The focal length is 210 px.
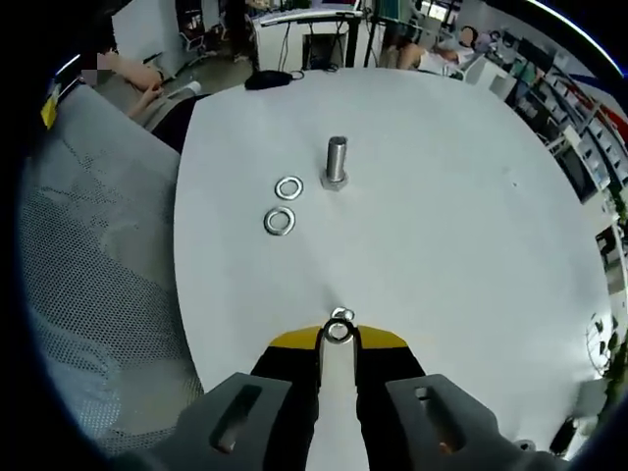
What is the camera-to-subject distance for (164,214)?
24.5 cm

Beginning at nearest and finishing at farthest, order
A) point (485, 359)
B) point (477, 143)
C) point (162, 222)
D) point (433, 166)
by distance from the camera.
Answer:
point (485, 359) < point (162, 222) < point (433, 166) < point (477, 143)

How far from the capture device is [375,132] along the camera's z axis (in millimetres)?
308

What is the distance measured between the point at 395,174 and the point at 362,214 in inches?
3.41

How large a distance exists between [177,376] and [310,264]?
0.22 meters

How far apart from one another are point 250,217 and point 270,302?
102 mm

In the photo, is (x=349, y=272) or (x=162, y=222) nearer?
(x=349, y=272)

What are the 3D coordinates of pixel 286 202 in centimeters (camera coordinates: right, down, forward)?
(-5.1, -4.0, 24.4)

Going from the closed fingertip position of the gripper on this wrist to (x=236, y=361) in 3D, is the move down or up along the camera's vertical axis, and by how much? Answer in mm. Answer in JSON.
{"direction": "down", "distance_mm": 71}

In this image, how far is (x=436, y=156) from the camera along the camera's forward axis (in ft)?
0.97

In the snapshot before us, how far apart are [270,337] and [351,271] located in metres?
0.11

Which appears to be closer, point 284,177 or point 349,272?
point 349,272

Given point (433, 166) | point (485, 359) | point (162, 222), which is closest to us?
point (485, 359)

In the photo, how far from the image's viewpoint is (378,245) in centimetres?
22.5

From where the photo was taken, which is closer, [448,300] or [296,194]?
[448,300]

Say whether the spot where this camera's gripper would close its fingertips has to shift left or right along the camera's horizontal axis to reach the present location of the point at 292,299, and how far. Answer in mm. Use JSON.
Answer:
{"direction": "left", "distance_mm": 47}

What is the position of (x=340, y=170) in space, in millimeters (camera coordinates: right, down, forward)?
(13, -76, 233)

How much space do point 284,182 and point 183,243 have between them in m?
0.15

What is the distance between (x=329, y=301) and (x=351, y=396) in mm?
104

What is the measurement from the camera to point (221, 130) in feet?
1.00

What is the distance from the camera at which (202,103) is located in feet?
1.18

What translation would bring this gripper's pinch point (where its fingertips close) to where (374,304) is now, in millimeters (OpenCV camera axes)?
(34, 14, 71)

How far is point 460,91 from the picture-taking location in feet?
1.55

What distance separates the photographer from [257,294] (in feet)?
0.65

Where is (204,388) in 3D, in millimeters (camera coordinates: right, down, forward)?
(-133, 163, 147)

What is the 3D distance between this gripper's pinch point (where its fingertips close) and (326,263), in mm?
92

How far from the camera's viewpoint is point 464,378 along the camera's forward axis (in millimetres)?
161
